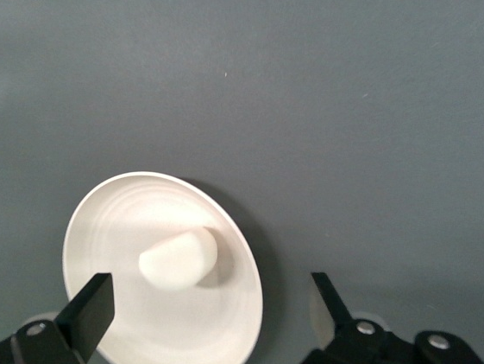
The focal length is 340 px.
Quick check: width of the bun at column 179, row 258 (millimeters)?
43 millimeters or so.

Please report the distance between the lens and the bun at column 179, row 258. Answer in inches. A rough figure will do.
I'd estimate 11 inches.

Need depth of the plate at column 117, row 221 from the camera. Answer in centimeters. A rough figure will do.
About 31 centimeters.

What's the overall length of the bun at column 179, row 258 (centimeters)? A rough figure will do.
Approximately 6 centimeters.

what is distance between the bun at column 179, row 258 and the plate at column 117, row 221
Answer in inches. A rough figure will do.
They're about 3 inches apart.

